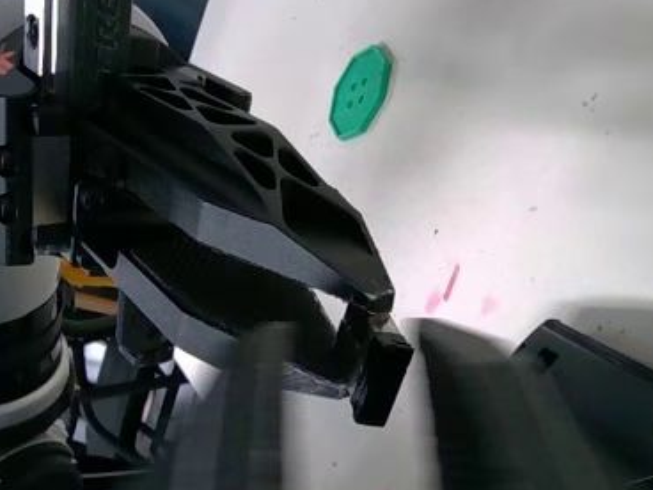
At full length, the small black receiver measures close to 1.6 cm.
